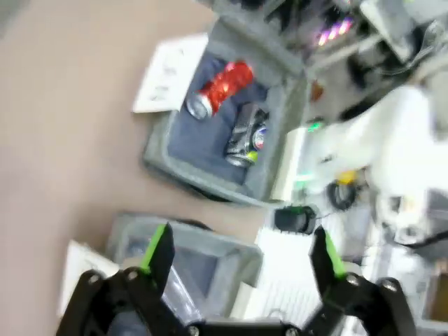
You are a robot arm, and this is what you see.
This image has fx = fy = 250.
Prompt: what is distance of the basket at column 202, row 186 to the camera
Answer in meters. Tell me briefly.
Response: Maybe 0.330 m.

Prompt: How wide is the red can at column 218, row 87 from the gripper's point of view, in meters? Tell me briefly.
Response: Something like 0.041 m.

